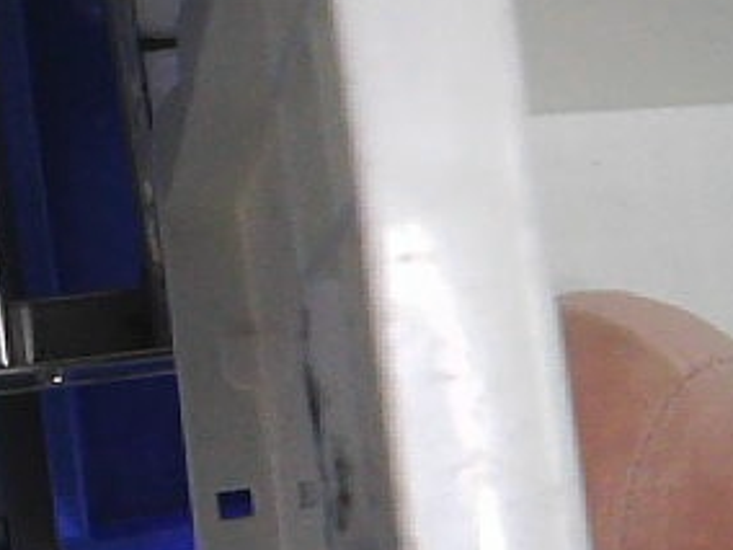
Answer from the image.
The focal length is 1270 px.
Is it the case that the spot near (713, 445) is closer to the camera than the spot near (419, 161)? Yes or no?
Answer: No
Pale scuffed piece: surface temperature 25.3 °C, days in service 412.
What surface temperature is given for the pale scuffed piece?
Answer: The surface temperature given for it is 25.3 °C.
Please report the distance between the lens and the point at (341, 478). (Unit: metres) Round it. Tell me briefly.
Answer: The depth is 0.12 metres.
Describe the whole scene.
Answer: A pale, scuffed piece with a bright, shiny face fills the middle of this blurry close-up. Deep blue surfaces with dark and metallic strips between them are on the left. On the right, a rounded orange-brown object with a thin seam-like line sits in front of a white and grey background.
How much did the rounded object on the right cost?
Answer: Can't tell from the photo.
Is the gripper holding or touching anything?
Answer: Can't tell from this view.
